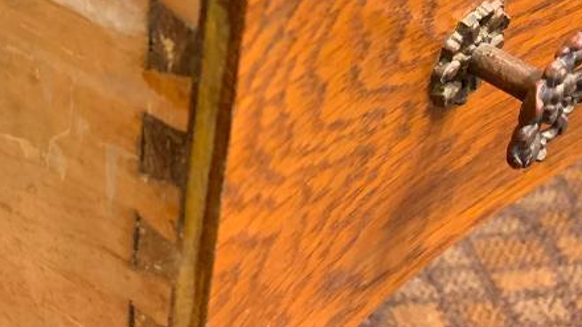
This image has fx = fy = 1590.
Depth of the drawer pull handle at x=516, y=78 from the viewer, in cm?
40.6
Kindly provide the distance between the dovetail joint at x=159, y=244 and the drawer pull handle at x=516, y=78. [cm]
10.4
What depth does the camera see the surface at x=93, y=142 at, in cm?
37.9
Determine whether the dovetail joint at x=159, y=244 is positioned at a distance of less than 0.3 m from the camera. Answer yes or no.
no
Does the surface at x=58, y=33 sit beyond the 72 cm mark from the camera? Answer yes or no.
no
